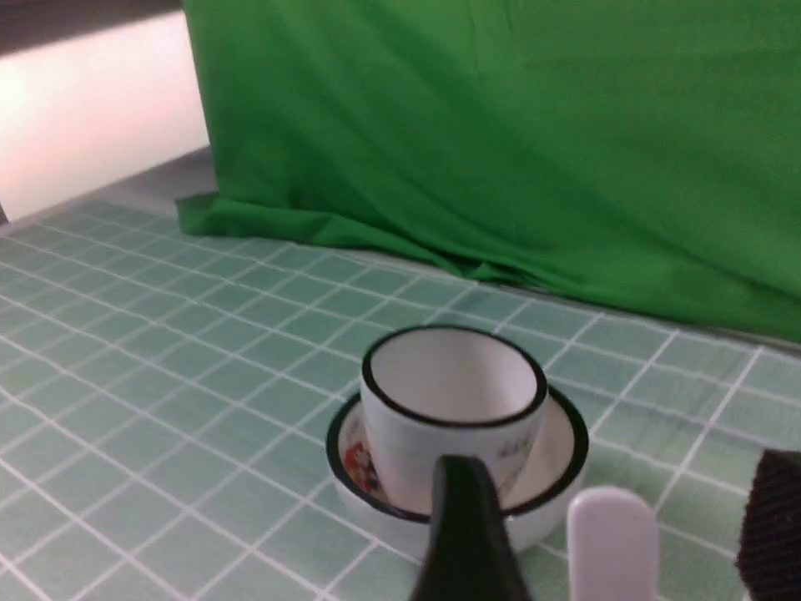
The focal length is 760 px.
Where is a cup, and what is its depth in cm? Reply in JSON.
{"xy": [454, 386], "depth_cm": 34.6}
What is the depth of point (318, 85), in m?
0.612
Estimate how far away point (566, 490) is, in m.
0.297
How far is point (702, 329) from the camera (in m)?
0.467
